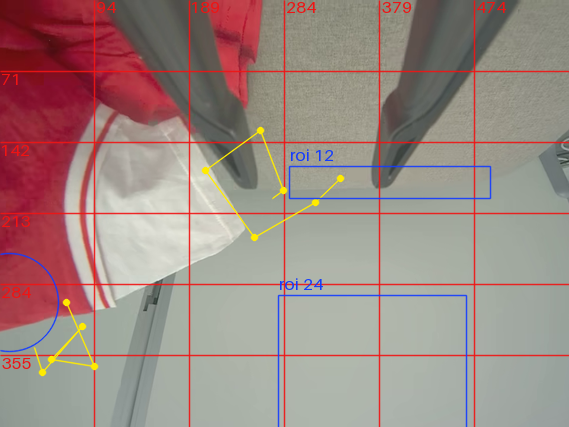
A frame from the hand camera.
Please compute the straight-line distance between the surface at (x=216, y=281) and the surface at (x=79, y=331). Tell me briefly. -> About 31.4 centimetres apart.
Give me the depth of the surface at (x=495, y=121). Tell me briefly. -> Somewhere near 29.5 centimetres.
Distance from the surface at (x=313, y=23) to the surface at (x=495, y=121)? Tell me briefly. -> About 23.1 centimetres, straight-line.
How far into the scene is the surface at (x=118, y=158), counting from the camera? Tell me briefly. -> Maybe 21.0 centimetres.
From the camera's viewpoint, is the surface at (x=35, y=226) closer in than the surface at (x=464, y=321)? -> yes
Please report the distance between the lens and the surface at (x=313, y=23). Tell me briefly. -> The camera is 20.8 centimetres from the surface at (x=313, y=23).
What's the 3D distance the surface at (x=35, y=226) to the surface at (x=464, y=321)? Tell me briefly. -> roughly 70.2 centimetres
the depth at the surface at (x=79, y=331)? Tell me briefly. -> I'd estimate 67.2 centimetres.
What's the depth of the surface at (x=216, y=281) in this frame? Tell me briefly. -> Somewhere near 68.6 centimetres.
